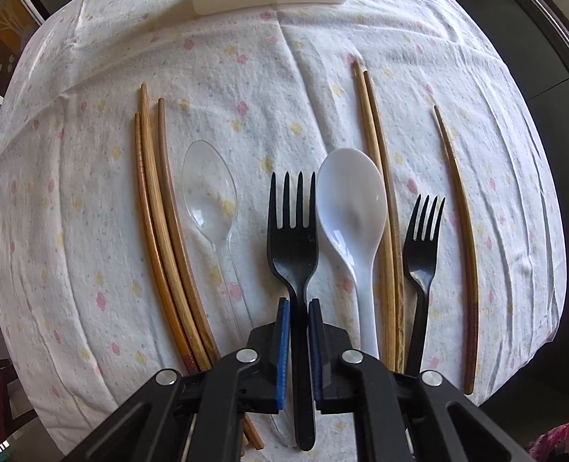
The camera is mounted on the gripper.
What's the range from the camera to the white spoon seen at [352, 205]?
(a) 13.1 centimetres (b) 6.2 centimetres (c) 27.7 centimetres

(a)

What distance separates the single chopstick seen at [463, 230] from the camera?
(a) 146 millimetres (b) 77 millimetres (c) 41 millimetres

(a)

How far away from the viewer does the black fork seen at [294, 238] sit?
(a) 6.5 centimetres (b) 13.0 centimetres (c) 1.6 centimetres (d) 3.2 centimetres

(b)

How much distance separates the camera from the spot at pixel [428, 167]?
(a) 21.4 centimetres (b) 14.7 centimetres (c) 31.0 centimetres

(b)

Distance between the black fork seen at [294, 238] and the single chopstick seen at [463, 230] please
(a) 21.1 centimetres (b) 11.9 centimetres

(b)

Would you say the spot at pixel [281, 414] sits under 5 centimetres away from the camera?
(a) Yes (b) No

(b)

